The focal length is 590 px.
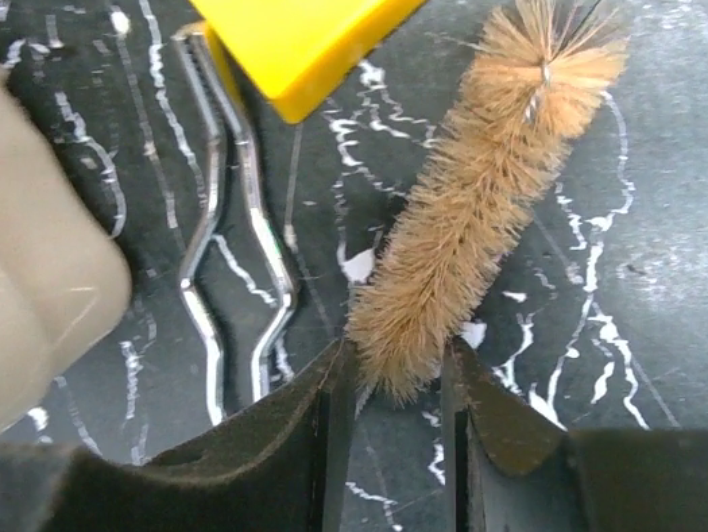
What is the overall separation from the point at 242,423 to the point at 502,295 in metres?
0.077

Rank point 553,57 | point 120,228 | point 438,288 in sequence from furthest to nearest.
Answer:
point 120,228 → point 438,288 → point 553,57

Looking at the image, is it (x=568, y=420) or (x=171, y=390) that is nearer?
(x=568, y=420)

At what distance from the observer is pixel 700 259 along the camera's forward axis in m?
0.127

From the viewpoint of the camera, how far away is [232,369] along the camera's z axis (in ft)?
0.572

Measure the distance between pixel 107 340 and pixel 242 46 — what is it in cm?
10.2

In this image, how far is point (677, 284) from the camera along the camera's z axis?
0.427ft

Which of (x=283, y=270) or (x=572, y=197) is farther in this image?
(x=283, y=270)

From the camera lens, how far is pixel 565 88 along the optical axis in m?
0.124

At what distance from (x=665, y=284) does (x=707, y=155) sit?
31 millimetres

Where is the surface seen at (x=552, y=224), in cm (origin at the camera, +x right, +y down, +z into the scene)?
(4.7, -1.0, 13.5)

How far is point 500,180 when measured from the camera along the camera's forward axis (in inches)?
5.27

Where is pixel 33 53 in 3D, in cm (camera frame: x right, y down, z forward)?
(-8.1, -5.4, 16.1)

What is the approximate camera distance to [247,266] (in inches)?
6.38

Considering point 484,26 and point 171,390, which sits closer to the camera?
point 484,26

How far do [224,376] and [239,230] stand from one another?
0.148 ft

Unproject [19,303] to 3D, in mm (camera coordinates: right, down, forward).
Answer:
(-67, 8, 127)

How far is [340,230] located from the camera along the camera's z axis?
151 millimetres

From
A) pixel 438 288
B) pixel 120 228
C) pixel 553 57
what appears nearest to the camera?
pixel 553 57

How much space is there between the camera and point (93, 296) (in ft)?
0.499

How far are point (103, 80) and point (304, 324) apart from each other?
0.080m

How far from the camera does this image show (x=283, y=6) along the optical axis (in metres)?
0.123

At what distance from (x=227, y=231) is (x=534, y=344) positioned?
0.282 ft
